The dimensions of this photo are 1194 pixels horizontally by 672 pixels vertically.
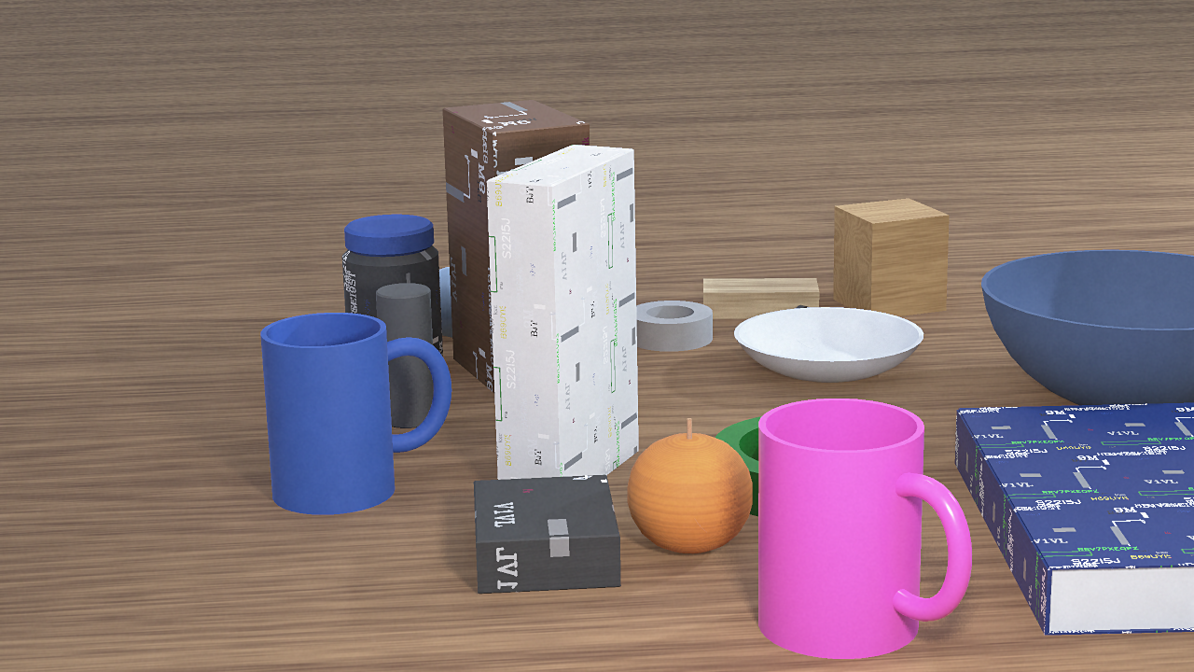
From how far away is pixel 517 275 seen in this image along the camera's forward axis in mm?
1009

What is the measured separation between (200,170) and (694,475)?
3.500ft

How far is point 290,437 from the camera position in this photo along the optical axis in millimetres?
1031

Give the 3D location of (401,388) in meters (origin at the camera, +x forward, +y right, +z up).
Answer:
(1.160, -0.115, -0.031)

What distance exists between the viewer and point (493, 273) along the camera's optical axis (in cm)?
101.5

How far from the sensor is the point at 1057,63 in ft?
7.905

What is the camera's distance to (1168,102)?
2.140 metres

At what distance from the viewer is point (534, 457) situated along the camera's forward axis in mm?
1035

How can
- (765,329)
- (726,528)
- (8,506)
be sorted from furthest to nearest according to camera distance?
(765,329), (8,506), (726,528)

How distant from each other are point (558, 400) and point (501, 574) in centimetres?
11.8

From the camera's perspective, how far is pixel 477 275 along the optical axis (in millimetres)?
1227

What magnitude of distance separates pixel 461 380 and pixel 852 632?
45.3 cm

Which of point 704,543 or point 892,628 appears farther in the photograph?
point 704,543

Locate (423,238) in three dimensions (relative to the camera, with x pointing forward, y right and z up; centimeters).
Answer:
(124.6, -11.0, 6.2)

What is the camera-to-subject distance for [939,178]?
5.889ft

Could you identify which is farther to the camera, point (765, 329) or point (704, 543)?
point (765, 329)

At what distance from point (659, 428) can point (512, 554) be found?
0.797ft
